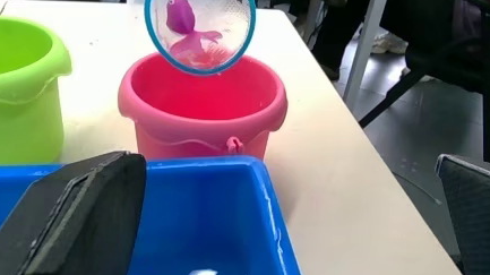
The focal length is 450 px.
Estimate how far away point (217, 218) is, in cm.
26.2
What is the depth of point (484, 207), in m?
0.079
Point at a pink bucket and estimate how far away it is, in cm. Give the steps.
Pixel: (235, 127)
Edge pixels: (119, 106), (286, 106)
Span in the image = 286 - 119 = 167 px
Actual span ≈ 11.7 cm
Distance from the camera = focal length · actual span / span in the image = 450 · 11.7 / 167 = 31.5 cm
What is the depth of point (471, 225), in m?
0.084
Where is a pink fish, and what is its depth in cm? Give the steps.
Pixel: (180, 14)
Edge pixels: (167, 15), (208, 57)
Span in the image = √((208 - 167)² + (57 - 15)²) = 59 px
Actual span ≈ 3.7 cm
Distance from the camera = focal length · actual span / span in the image = 450 · 3.7 / 59 = 28.2 cm
